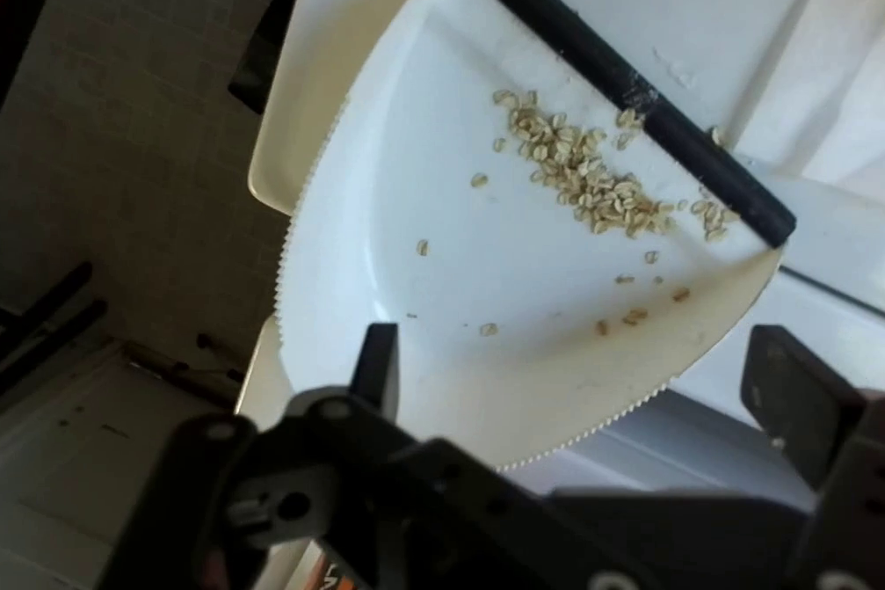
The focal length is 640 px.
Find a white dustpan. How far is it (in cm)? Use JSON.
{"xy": [516, 390], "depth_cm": 34.2}
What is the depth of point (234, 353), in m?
1.59
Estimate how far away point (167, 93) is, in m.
1.36
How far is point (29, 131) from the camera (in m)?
1.47
